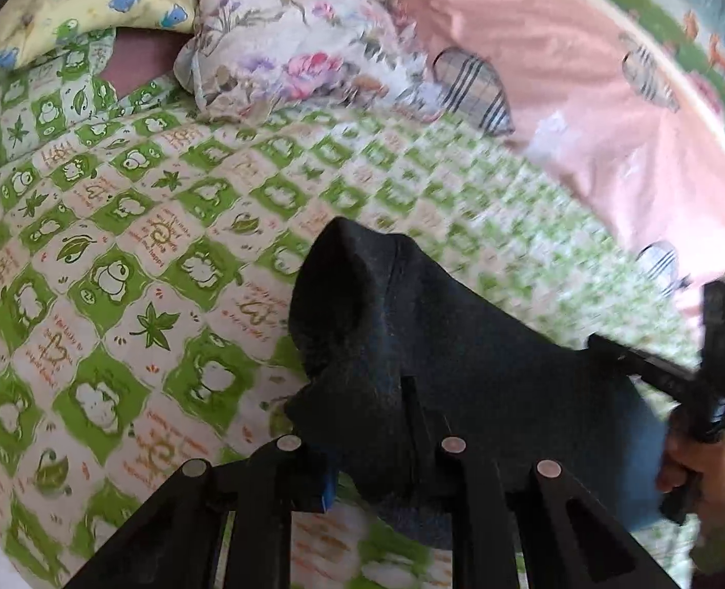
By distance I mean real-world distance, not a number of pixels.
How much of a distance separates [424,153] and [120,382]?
0.393 metres

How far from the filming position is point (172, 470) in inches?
4.07

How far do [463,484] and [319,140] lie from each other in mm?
320

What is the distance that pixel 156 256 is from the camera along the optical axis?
0.514 ft

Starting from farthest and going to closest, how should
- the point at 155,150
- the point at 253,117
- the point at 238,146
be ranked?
the point at 253,117 → the point at 238,146 → the point at 155,150

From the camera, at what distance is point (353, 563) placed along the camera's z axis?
0.106m

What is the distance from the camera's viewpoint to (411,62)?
45.1 centimetres

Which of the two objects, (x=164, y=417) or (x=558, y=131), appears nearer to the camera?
(x=164, y=417)

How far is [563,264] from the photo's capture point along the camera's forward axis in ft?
1.253

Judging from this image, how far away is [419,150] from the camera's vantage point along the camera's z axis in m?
0.371

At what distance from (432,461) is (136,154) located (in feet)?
0.933

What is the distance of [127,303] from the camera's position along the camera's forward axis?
0.134 m

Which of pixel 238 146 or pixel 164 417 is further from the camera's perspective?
pixel 238 146

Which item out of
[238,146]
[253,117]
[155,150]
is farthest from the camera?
[253,117]

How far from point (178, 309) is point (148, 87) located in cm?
32.3

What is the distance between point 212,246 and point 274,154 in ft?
0.407

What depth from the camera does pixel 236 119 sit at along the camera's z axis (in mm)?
264

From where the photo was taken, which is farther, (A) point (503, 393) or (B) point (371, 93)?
(B) point (371, 93)

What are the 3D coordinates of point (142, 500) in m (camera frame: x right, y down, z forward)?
(-0.095, 0.086, 0.087)

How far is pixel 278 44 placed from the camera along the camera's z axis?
261mm

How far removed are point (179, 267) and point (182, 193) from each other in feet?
0.221

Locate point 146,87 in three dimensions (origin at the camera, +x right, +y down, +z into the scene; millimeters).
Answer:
(-264, -253, 251)

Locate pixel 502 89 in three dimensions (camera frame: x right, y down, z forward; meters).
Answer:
(0.235, -0.353, 0.418)
